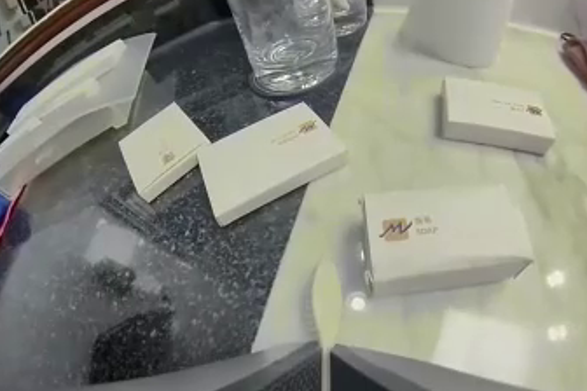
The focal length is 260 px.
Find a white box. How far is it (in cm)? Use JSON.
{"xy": [285, 149], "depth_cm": 15.4}
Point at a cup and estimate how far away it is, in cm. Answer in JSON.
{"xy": [278, 0], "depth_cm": 14.6}
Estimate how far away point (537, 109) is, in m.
0.15
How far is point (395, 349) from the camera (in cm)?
10.4
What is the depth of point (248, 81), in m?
0.23
